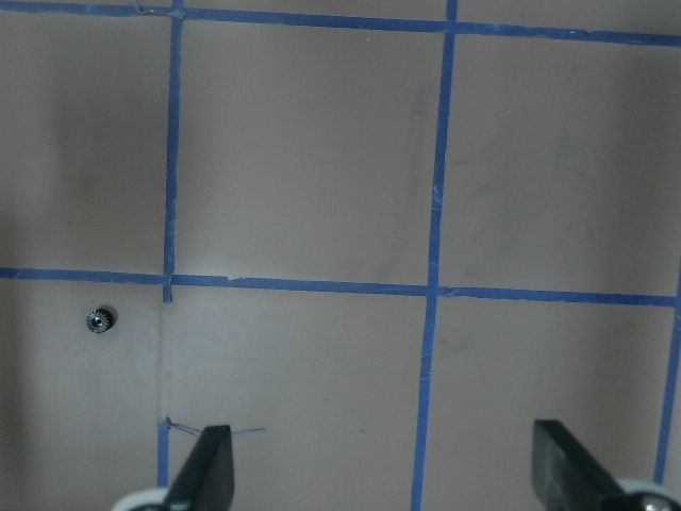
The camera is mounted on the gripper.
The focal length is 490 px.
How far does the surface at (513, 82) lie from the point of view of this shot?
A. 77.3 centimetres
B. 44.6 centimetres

B

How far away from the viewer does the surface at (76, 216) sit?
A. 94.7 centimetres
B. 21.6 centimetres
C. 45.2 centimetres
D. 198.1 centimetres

C

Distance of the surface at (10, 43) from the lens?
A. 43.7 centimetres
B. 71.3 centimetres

A

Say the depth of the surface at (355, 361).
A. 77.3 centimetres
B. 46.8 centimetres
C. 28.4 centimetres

B

